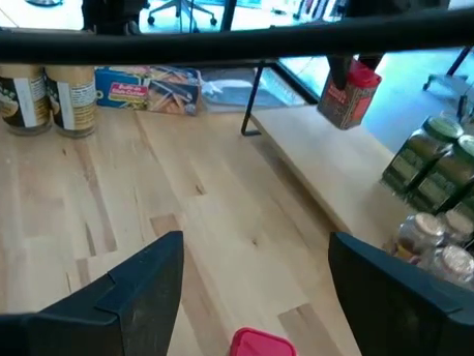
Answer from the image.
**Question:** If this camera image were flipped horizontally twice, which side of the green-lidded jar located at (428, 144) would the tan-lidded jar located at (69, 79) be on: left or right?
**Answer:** left

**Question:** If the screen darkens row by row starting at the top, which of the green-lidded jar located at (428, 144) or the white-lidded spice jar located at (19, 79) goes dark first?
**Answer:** the white-lidded spice jar

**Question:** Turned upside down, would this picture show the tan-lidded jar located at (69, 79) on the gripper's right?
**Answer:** yes

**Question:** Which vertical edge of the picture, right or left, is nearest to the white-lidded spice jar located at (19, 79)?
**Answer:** left

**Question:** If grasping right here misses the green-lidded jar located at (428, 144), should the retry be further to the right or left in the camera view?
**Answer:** right

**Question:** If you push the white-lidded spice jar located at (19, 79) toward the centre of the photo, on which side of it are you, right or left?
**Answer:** left

